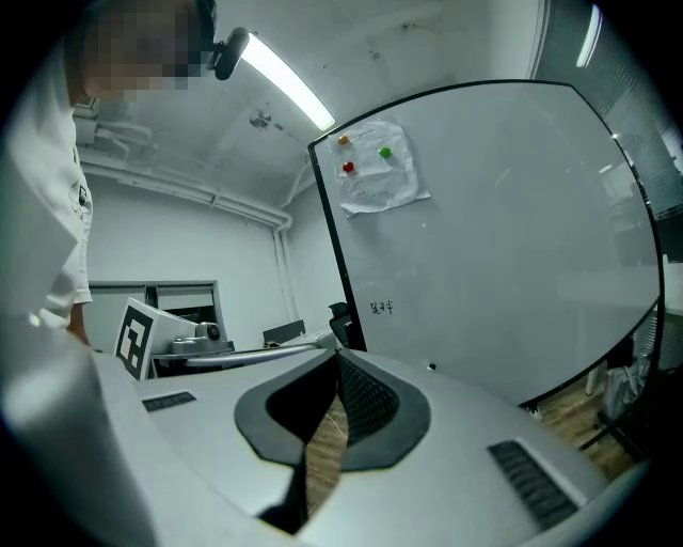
From the viewpoint of this shot, is the surface at x=211, y=233 under 200 inches away? Write 1 for yes and 0 for no. 1
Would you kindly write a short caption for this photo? A gripper's fisheye view of a room with a large whiteboard and a person standing at the left.
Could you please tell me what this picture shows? It shows a wide-angle view past dark gripper fingers towards a whiteboard in an indoor room, with a person in a white top on the left and pipes along the wall.
If I'm looking through this camera, how far away is the surface at x=424, y=259? Tell me briefly. Maybe 12.5 inches.
What's the depth to the whiteboard seen at x=490, y=247? Answer in a sentence. It's about 10.2 inches away.
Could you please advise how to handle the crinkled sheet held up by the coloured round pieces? Gently, to avoid tearing it
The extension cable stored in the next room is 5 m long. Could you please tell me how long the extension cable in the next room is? 5 m
